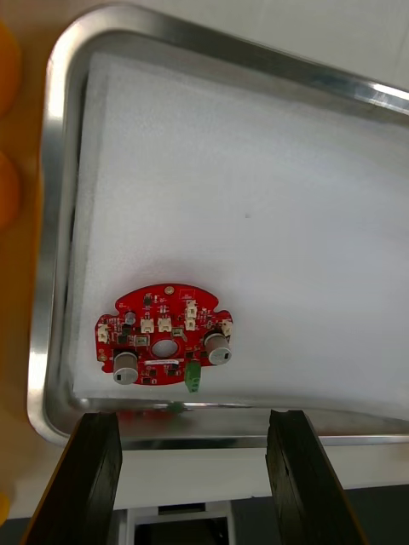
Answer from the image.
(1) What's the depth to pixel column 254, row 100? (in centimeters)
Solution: 19.6 centimeters
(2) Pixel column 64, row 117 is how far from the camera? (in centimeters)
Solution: 15.7 centimeters
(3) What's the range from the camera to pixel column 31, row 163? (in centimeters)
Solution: 18.5 centimeters
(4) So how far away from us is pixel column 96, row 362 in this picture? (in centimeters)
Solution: 23.2 centimeters
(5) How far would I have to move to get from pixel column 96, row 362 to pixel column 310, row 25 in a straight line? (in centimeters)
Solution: 25.1 centimeters
